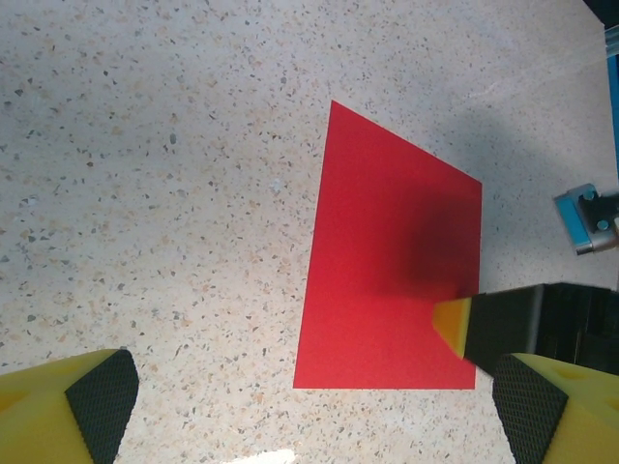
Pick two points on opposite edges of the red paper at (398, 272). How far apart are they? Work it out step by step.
Physical span ≈ 18.7 cm
Edges: (383, 388), (415, 147)
Span in the image = √((415 − 383)² + (388 − 147)²) = 243 px
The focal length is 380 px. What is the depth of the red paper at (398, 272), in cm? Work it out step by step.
Distance = focal length × physical span / span in the image = 380 × 18.7 / 243 = 29.2 cm
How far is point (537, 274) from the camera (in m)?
0.413
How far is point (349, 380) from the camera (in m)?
0.244
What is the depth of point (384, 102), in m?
0.293
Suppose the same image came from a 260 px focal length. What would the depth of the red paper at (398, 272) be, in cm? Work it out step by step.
Distance = focal length × physical span / span in the image = 260 × 18.7 / 243 = 20.0 cm
